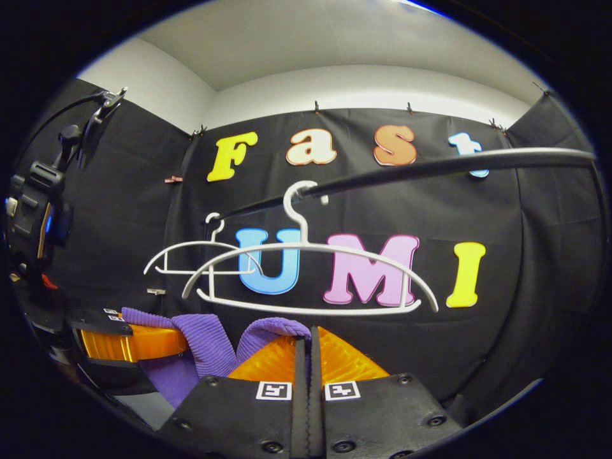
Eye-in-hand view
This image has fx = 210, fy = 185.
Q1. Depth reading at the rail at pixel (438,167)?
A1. 14.2 centimetres

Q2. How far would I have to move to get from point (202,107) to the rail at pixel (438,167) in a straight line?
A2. 216.1 centimetres

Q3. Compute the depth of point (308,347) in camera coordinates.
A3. 10.7 centimetres

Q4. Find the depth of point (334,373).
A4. 7.3 centimetres

